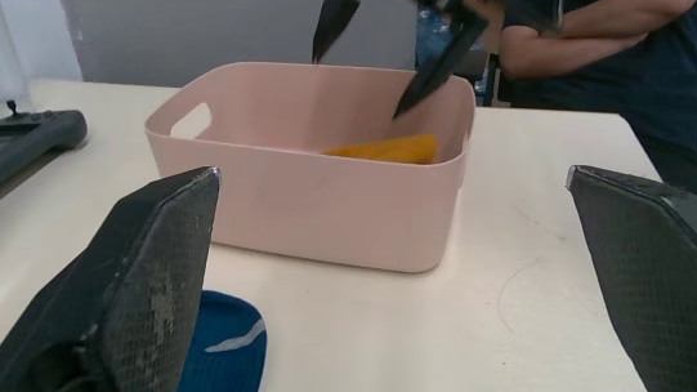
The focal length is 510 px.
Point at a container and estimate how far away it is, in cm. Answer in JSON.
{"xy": [312, 111], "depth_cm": 48.0}
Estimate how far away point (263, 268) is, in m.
0.365
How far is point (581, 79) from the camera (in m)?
0.972
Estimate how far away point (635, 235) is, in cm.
7.9
